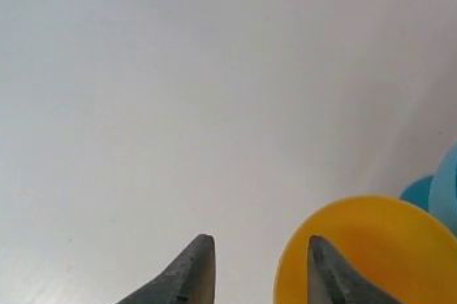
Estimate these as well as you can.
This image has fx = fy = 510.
### Would you say the yellow cup at (389, 239) is left or right of the gripper?
Right.

### What's the distance from my viewpoint to the yellow cup at (389, 239)? In meters, please. Round it.
Approximately 0.21 meters.

